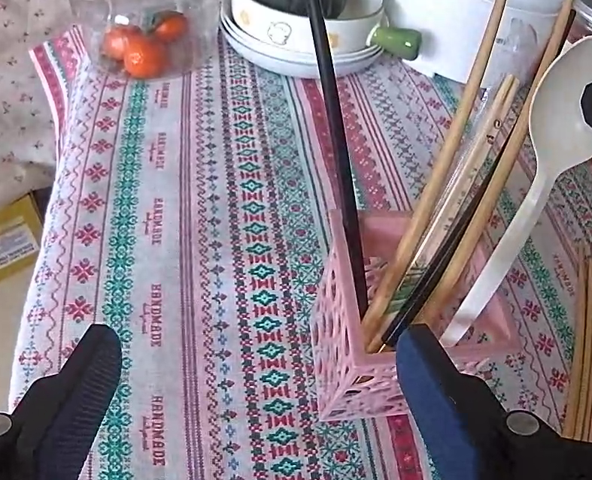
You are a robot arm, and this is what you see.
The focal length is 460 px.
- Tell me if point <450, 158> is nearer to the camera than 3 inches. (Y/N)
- N
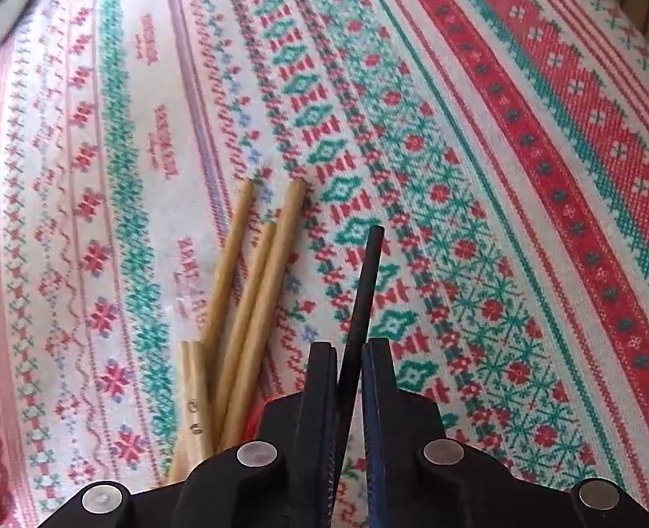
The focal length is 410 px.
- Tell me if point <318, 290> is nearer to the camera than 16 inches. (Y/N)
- Y
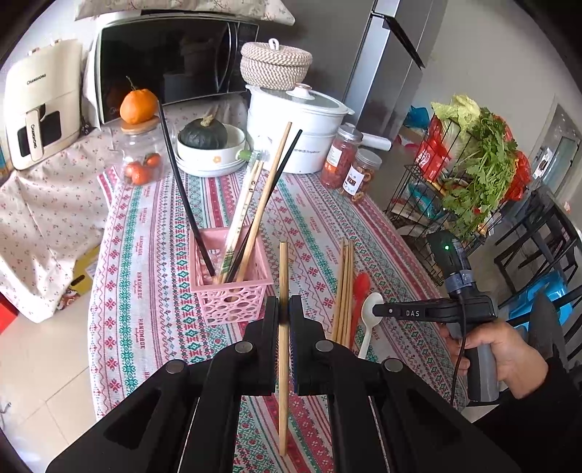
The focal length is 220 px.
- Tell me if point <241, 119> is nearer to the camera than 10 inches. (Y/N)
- N
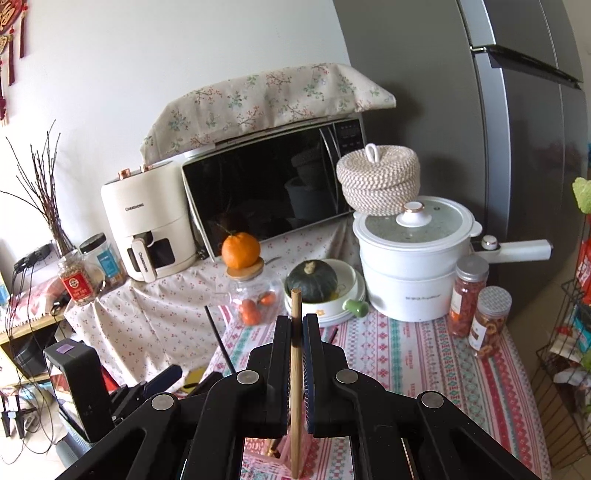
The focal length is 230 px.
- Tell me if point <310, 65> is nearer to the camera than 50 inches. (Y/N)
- Y
